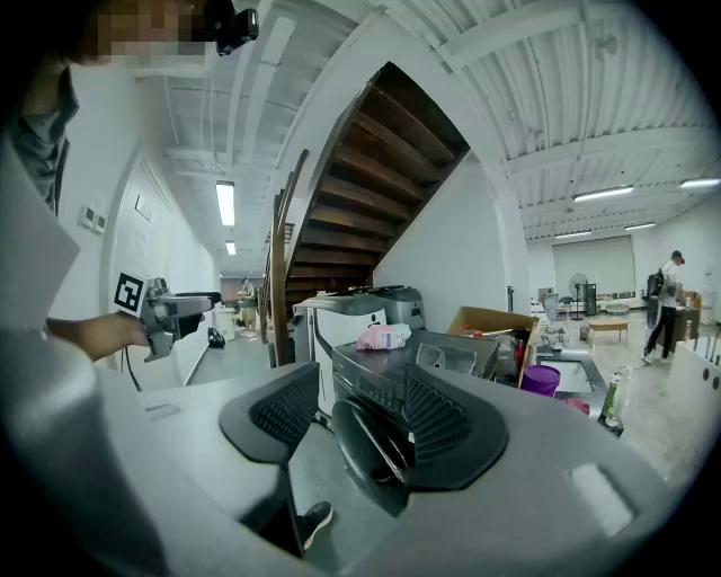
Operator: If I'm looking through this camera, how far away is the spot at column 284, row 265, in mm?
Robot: Close to 1872 millimetres.
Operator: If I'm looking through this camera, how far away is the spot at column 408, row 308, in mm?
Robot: Close to 1575 millimetres.
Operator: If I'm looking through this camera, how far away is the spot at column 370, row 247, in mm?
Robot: Close to 2064 millimetres.
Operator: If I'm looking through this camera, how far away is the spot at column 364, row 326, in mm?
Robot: Close to 1073 millimetres.
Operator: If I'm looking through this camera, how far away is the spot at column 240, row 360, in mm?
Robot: Close to 2563 millimetres.
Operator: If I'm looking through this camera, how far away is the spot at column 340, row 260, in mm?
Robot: Close to 2065 millimetres.
